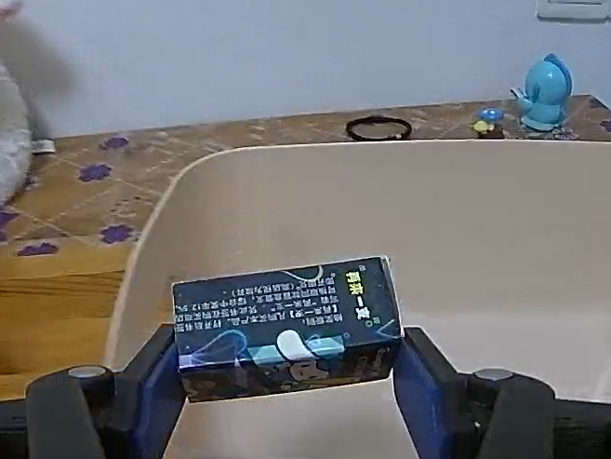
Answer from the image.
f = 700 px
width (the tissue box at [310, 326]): 3 centimeters
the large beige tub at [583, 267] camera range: 38 centimeters
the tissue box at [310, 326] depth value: 14 centimeters
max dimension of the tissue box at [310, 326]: 5 centimeters
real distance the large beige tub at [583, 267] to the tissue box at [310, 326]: 30 centimeters
